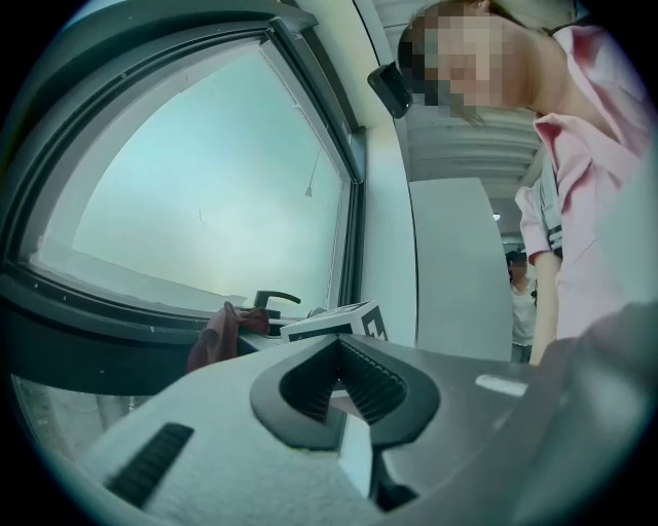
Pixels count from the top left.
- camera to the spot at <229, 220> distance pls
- ~0.276 m.
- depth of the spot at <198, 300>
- ~0.214 m.
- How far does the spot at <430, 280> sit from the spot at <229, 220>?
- ~0.741 m.
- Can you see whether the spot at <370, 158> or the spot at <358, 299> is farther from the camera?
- The spot at <370, 158>.
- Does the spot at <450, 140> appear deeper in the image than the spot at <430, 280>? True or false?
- True.
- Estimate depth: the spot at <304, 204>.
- ~0.519 m.
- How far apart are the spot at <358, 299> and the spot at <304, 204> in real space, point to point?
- ~0.449 m.
